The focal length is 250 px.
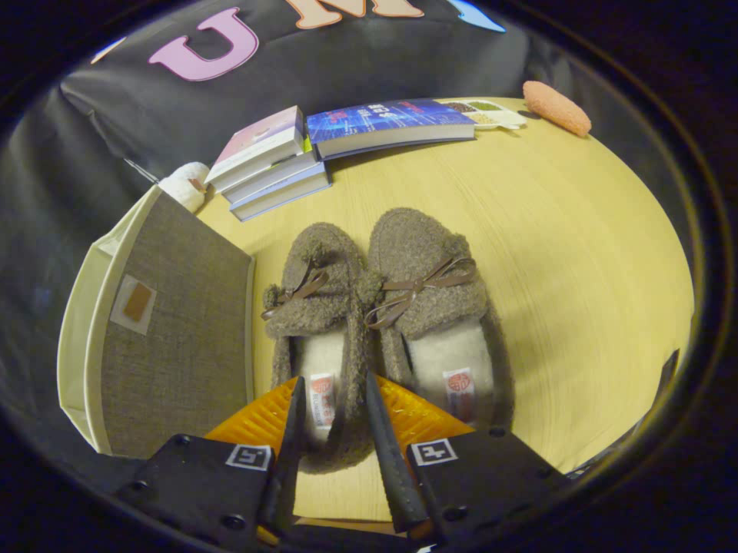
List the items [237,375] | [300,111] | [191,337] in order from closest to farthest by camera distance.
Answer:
[191,337] → [237,375] → [300,111]

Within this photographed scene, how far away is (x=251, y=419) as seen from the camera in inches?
3.32

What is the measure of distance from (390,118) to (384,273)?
327 millimetres

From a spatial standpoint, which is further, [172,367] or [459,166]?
[459,166]

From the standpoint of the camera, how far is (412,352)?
0.158 m

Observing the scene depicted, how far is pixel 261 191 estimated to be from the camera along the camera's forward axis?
332 mm

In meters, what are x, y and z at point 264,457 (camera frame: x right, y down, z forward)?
(-0.030, 0.065, 0.054)

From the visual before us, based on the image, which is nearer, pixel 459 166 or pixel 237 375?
pixel 237 375

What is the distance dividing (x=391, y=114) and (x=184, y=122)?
2.153ft

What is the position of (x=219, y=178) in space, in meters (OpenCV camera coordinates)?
(-0.211, -0.168, 0.294)

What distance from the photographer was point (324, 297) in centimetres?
15.8

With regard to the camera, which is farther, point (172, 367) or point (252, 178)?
point (252, 178)

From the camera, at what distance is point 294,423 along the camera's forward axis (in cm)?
8.6

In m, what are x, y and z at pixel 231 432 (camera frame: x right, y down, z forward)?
(-0.052, 0.071, 0.071)

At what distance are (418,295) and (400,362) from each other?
0.159ft

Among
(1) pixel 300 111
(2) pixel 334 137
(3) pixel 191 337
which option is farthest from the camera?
(1) pixel 300 111

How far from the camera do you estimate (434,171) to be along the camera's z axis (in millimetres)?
307

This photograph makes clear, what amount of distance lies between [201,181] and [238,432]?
58.9cm

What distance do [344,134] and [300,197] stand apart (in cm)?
12.9

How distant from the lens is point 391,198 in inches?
11.78

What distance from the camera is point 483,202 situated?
0.261 m

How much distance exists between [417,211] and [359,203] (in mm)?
127

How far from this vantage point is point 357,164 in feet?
1.177
